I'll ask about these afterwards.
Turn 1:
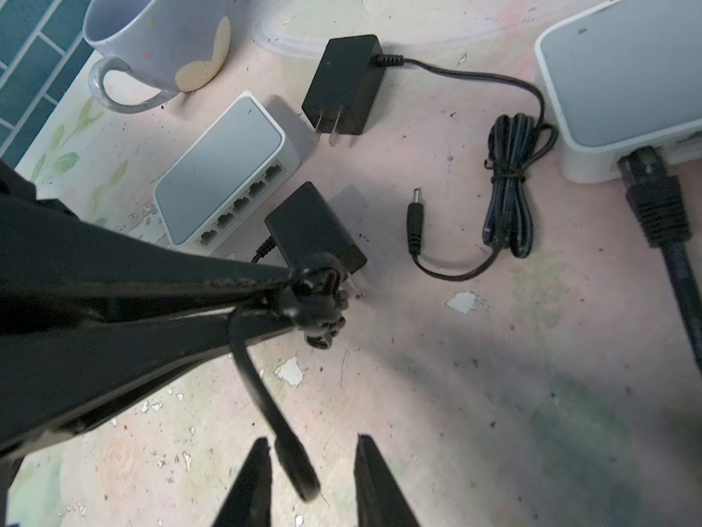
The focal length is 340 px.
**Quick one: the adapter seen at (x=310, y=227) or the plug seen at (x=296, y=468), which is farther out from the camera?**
The adapter

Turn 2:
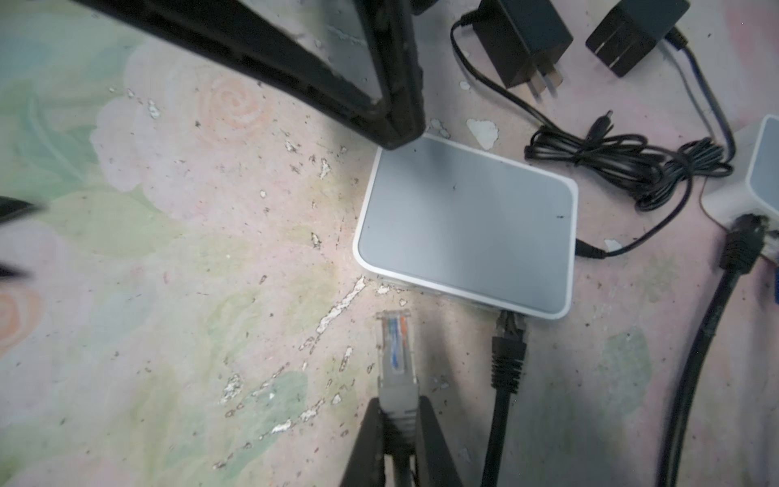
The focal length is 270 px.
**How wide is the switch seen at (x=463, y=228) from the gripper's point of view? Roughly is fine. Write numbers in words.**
Seven centimetres

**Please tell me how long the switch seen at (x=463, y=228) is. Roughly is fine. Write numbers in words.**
Ten centimetres

